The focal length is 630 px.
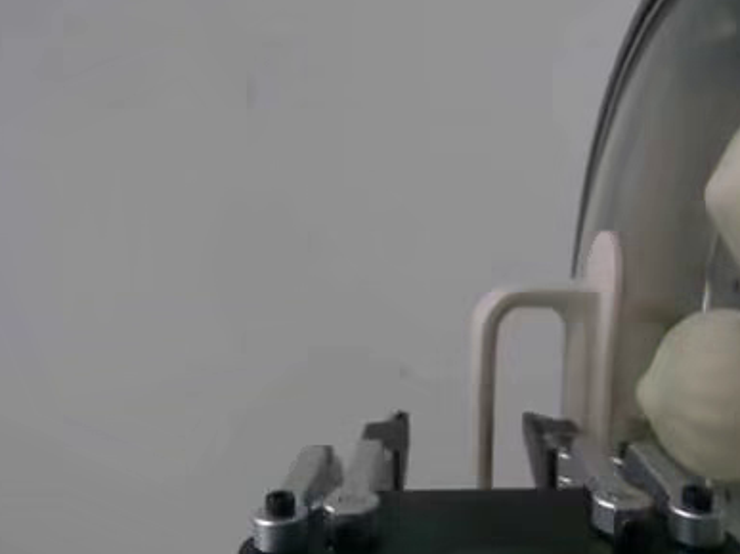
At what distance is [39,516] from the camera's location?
560mm

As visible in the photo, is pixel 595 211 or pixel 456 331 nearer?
pixel 595 211

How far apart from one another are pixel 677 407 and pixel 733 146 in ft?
0.38

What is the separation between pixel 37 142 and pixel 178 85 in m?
0.13

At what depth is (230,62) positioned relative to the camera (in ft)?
1.77

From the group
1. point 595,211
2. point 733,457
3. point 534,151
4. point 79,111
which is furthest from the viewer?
point 79,111

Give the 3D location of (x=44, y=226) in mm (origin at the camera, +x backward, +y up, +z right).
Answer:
(-560, 43, -272)

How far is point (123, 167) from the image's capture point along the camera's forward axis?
0.55m

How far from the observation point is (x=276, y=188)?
537 millimetres

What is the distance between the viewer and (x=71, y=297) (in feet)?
1.83

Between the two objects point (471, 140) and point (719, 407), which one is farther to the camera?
point (471, 140)

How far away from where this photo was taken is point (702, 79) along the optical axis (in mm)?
237

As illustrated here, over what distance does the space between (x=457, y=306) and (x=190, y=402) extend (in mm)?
238

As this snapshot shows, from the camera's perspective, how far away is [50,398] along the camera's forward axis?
559 mm

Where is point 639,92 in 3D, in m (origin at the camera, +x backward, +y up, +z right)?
(-0.253, 0.077, 0.113)

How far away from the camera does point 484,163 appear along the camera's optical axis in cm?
52.0

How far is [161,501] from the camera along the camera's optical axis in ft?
1.79

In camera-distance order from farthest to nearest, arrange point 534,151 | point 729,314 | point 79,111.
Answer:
1. point 79,111
2. point 534,151
3. point 729,314

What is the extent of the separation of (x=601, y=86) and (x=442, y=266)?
202 millimetres

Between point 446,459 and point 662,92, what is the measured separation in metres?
0.36

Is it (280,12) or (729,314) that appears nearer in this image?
(729,314)

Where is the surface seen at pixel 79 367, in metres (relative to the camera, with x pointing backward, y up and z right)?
(-0.556, -0.077, -0.243)

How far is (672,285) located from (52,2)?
1.783 ft
